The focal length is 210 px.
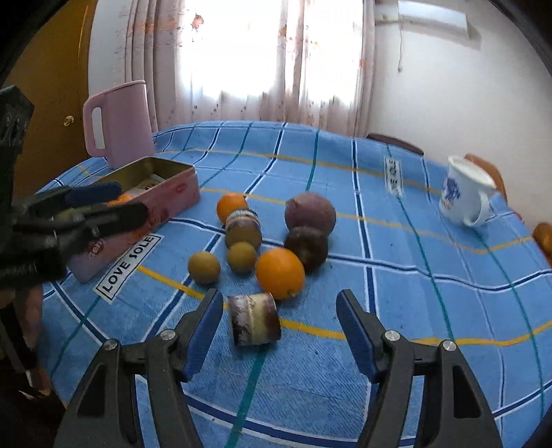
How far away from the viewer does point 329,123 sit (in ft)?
5.885

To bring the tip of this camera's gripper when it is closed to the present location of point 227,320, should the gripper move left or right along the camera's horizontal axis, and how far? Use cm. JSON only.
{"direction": "left", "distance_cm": 3.8}

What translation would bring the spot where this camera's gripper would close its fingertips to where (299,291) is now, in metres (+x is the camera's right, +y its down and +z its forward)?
(0.014, 0.003, 0.020)

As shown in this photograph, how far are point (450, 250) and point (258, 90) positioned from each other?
55.78 inches

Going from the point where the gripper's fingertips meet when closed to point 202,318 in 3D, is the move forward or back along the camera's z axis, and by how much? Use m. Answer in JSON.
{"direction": "back", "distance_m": 0.044}

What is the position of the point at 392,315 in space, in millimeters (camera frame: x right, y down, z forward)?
(91, 62, 143)

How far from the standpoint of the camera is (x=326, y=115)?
1.656 m

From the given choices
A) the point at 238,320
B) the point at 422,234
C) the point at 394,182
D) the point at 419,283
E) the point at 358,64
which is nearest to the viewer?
the point at 238,320

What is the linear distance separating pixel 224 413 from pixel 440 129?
2571 millimetres

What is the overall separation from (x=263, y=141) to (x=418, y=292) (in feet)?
1.275

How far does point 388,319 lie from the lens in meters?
0.140

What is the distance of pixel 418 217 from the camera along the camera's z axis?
0.267 m

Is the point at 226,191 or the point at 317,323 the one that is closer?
the point at 317,323

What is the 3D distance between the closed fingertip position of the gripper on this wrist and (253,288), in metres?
0.044

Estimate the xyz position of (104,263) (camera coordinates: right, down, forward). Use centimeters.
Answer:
(-18.3, 2.8, 16.6)

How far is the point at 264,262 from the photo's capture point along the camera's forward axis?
15.5 cm

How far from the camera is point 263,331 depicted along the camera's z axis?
11.2 centimetres

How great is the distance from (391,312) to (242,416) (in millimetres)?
132

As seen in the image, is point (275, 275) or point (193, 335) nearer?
point (193, 335)

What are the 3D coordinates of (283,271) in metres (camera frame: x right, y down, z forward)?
(0.004, 0.024, 0.147)

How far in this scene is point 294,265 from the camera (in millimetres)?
151

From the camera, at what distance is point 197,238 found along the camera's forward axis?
0.684 feet

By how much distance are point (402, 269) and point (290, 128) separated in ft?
1.175

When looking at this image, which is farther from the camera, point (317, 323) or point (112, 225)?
point (317, 323)

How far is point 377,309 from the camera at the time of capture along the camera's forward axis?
0.485 feet

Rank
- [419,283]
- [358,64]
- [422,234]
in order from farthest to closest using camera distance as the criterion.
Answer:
[358,64] > [422,234] > [419,283]
